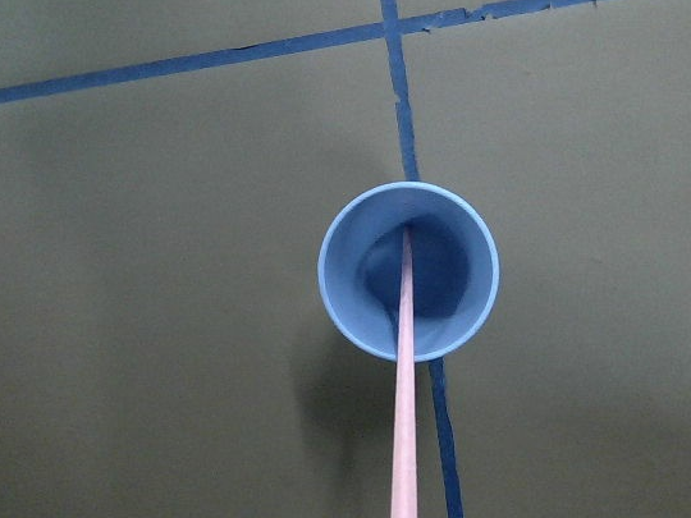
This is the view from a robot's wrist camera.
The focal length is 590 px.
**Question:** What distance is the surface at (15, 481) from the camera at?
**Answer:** I'd estimate 411 mm.

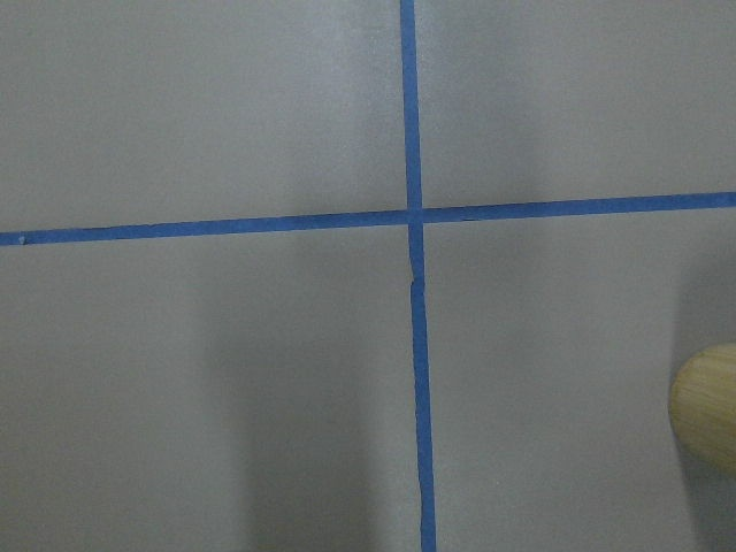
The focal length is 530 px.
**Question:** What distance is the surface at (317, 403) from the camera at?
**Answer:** I'd estimate 366 mm.

